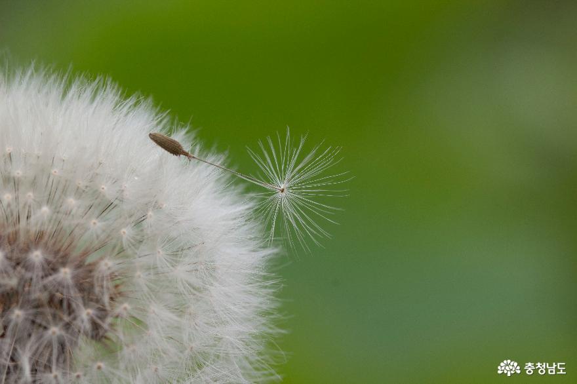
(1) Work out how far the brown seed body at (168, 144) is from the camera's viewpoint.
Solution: Looks like 8.3 cm.
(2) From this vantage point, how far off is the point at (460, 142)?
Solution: About 11.4 cm from the camera.
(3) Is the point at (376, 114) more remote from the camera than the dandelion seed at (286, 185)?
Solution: Yes.
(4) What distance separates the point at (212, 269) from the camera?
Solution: Around 8.4 cm.
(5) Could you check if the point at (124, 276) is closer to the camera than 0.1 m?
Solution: Yes.
